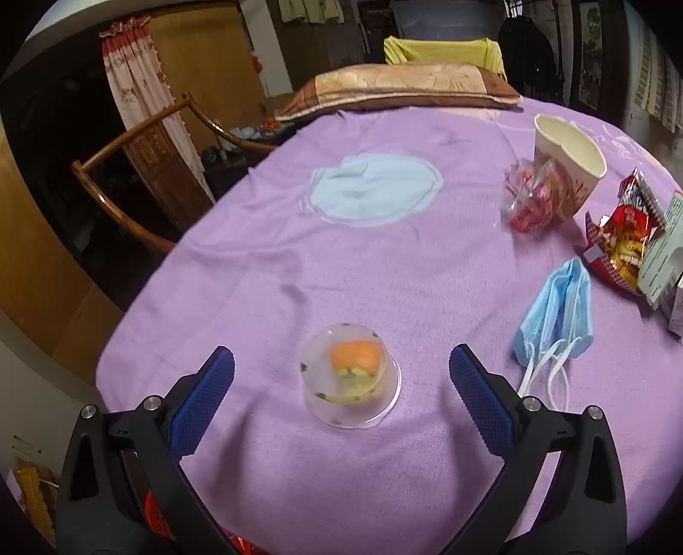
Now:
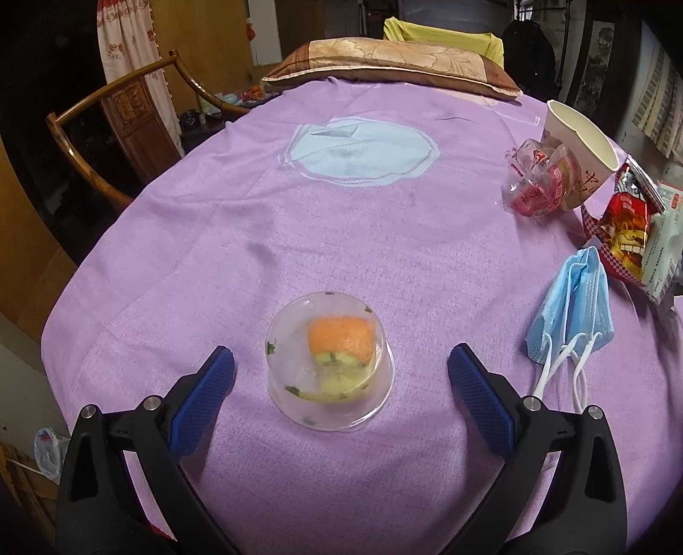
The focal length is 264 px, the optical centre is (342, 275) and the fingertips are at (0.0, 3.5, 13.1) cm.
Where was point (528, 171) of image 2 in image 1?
[520, 191]
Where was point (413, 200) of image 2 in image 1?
[417, 233]
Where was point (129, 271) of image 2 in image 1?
[180, 312]
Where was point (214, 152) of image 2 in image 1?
[241, 201]
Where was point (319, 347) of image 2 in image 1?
[340, 365]
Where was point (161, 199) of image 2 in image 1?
[200, 248]
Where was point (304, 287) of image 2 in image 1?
[328, 319]
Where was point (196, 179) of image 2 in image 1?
[229, 228]
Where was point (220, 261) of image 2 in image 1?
[260, 301]
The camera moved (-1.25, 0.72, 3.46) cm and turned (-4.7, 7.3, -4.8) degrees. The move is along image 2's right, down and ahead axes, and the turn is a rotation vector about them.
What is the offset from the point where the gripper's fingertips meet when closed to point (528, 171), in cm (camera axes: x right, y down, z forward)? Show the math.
In image 1: (520, 191)
Lens distortion: too large to triangulate
Depth by eye: about 15.2 cm
Right of the camera: about 14.2 cm
Down from the camera: about -7.9 cm
Offset = (right, down, depth) - fingertips = (14.2, -7.9, 15.2) - (0.0, 3.5, 13.1) = (14.2, -11.4, 2.1) cm
If I closed now, would that point be between the fingertips? no
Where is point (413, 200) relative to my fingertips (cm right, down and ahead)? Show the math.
In image 1: (417, 233)
Lens distortion: small
With the camera's turn undone = (417, 233) rotated by (4.7, -7.3, 4.8) degrees = (387, 217)
Parallax in x = 387 - 413 = -26 px
Pixels from centre = 387 - 342 = 45 px
Depth = (focal length * move right - pixels from centre * move ahead) / parallax = (264 * (-1.25) - 45 * 3.46) / (-26) = (-330 - 155.7) / (-26) = -485.7 / (-26) = 18.7 cm
Right of the camera: about 5.3 cm
Down from the camera: about -5.6 cm
Offset = (right, down, depth) - fingertips = (5.3, -5.6, 18.7) - (0.0, 3.5, 13.1) = (5.3, -9.1, 5.6) cm
If I closed now, would that point be between the fingertips? no
